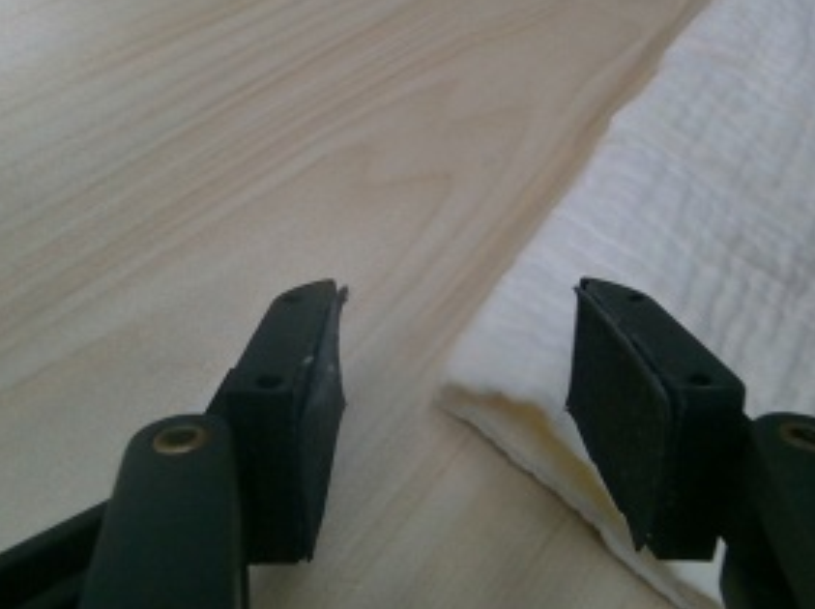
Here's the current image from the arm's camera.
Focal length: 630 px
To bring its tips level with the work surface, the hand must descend 31 mm.
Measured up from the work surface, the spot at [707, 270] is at 0 mm.
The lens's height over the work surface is 126 mm.
